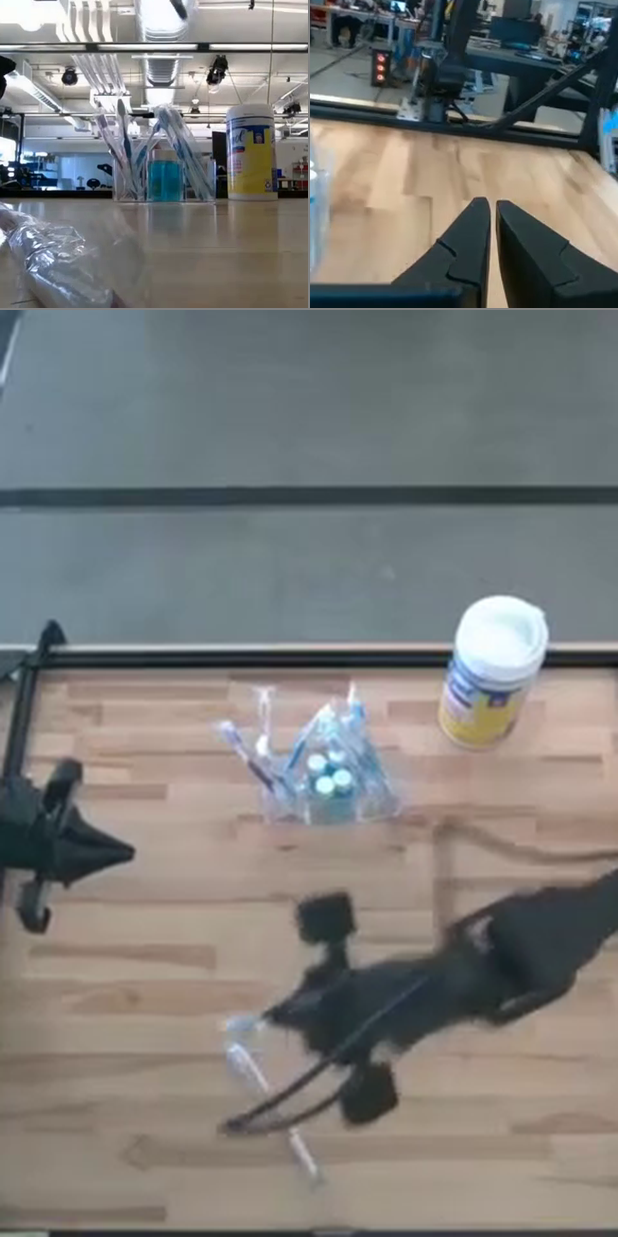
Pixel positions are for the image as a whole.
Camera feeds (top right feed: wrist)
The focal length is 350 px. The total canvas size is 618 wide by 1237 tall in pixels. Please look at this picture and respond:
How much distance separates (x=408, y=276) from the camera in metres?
0.06

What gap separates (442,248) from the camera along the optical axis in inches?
2.84

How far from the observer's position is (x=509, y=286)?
0.09 metres

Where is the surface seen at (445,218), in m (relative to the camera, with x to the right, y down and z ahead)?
(-0.018, 0.063, 0.337)

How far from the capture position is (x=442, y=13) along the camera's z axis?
1.966 ft

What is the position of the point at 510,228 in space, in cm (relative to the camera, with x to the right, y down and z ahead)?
(1.1, 1.9, 8.6)

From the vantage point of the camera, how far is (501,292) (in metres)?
0.27

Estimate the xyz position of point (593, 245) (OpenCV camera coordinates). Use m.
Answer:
(0.126, 0.090, 0.337)

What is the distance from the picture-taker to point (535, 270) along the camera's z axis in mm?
68

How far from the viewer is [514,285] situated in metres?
0.09

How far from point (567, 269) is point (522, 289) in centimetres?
1.8

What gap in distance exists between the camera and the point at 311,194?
219mm

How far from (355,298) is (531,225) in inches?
2.25

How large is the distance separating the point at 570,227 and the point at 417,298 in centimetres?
34.8

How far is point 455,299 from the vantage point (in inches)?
1.37
